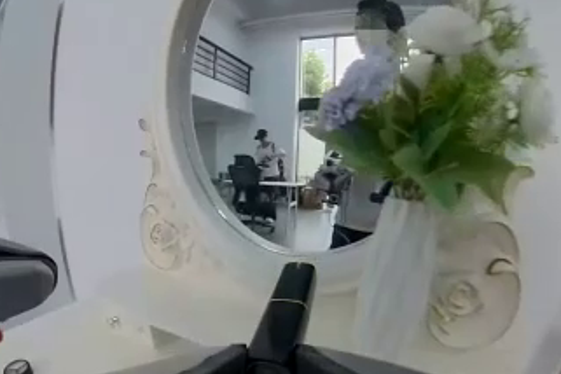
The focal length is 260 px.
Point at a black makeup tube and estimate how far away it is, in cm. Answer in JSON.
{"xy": [282, 313], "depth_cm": 11.8}
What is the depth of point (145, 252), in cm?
53.1
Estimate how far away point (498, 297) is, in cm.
25.8
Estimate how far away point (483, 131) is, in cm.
16.0
